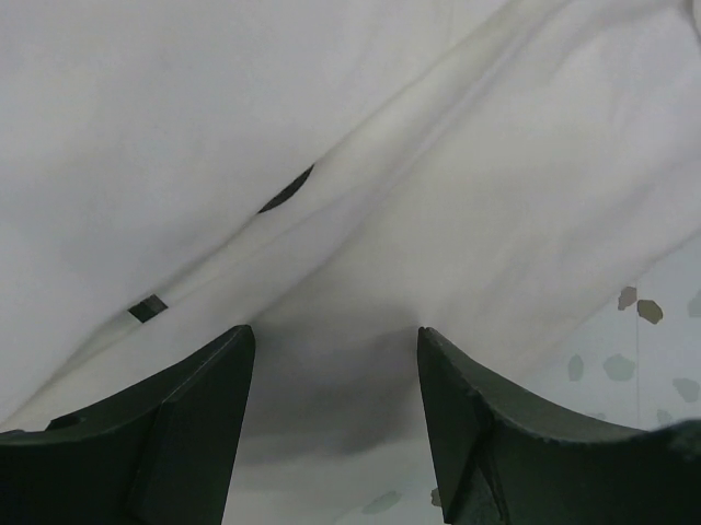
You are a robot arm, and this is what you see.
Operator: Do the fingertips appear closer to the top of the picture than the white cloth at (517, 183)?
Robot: No.
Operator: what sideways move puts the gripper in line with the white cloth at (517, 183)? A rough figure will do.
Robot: 0.07 metres to the right.
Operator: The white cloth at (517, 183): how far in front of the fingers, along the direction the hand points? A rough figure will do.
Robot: 0.05 metres.
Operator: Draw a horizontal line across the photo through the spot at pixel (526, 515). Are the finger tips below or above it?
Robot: Above.
